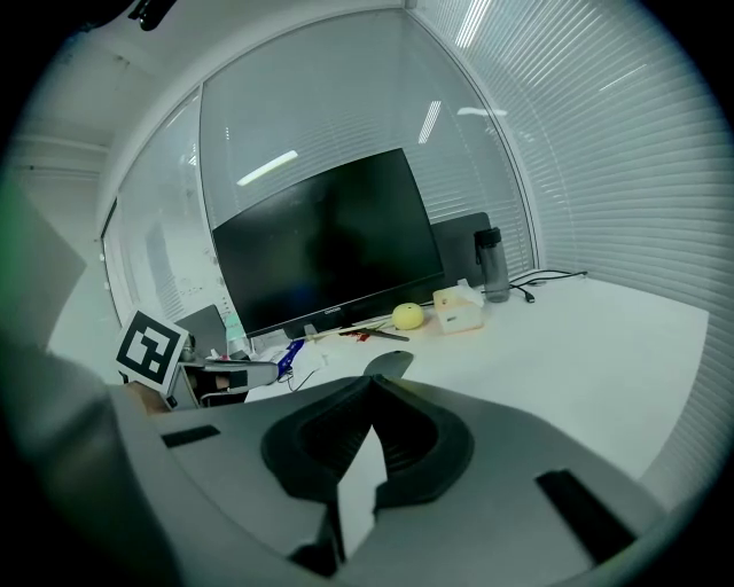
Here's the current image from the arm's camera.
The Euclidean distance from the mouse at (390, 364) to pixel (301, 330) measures 398 mm.
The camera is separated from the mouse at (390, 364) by 319 mm.
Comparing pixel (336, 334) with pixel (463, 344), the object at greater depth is pixel (336, 334).
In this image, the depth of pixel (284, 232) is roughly 415 mm.
